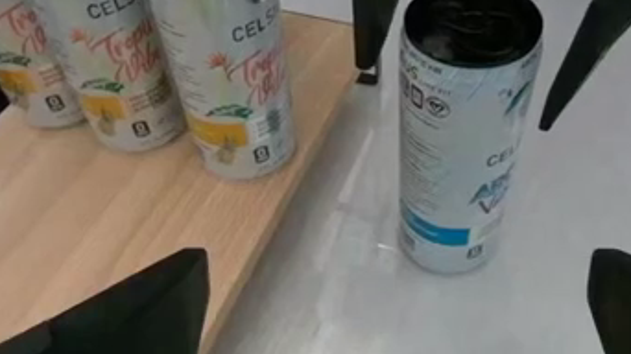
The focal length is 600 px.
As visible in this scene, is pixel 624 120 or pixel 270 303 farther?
pixel 624 120

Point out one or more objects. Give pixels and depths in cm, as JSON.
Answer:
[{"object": "upright can", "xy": [465, 124], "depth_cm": 23.7}]

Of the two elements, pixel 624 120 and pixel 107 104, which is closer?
pixel 107 104

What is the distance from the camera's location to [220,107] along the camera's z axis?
0.28 metres

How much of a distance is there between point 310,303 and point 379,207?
7.6 centimetres

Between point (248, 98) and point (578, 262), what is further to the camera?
point (578, 262)

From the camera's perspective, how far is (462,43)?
227mm

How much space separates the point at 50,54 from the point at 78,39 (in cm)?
5.1

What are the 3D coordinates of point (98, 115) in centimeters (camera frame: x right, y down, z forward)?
(-11.6, -3.3, 32.3)

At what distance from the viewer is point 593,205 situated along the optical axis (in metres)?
0.36

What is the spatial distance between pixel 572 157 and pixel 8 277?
338 mm

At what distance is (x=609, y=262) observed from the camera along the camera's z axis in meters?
0.10

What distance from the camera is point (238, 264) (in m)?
0.30

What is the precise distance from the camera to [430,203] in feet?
0.94

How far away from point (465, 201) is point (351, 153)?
0.14 m

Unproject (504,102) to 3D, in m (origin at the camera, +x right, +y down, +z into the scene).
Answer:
(0.074, -0.029, 0.231)

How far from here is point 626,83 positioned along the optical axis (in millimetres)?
427

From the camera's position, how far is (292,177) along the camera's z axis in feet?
1.08
